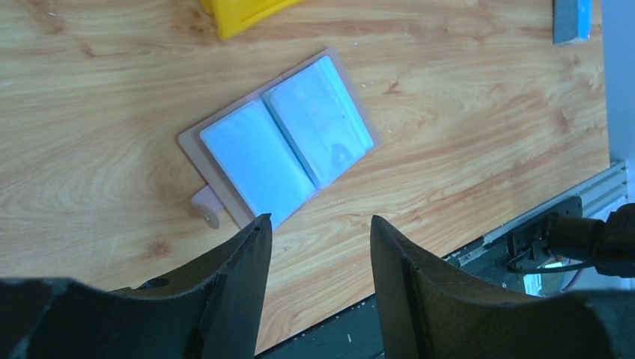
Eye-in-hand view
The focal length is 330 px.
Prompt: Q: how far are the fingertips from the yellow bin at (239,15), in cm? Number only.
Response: 15.9

